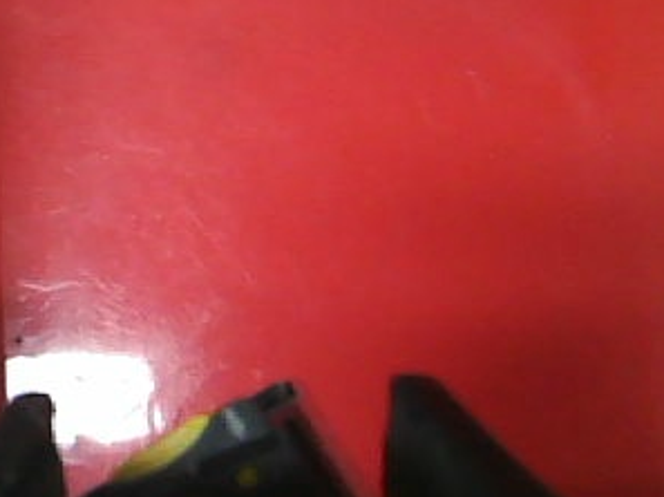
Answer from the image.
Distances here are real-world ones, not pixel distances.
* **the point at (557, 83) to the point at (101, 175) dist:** 11 cm.
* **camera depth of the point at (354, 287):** 26 cm.
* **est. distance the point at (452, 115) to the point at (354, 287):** 5 cm.
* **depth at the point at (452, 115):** 27 cm.
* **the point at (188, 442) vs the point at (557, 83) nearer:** The point at (188, 442).
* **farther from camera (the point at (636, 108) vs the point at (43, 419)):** The point at (636, 108).
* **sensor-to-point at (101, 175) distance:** 26 cm.
